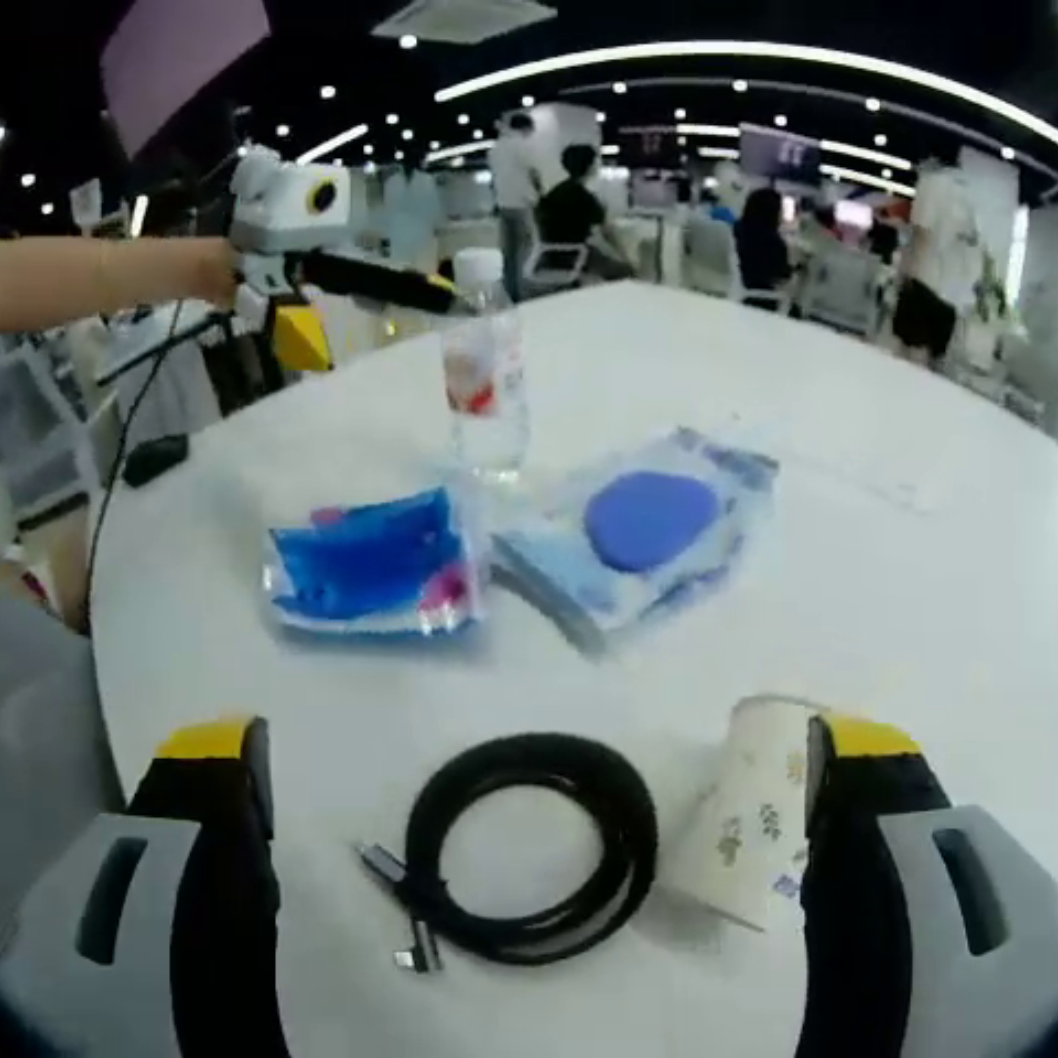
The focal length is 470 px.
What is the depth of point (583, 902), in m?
0.134
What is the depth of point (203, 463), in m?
0.425
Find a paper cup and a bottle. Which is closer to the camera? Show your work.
Paper cup: at (735, 860), depth: about 10.9 cm
Bottle: at (486, 395), depth: about 32.3 cm
Compare the depths: 10.9 < 32.3
Closer: paper cup
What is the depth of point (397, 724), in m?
0.209
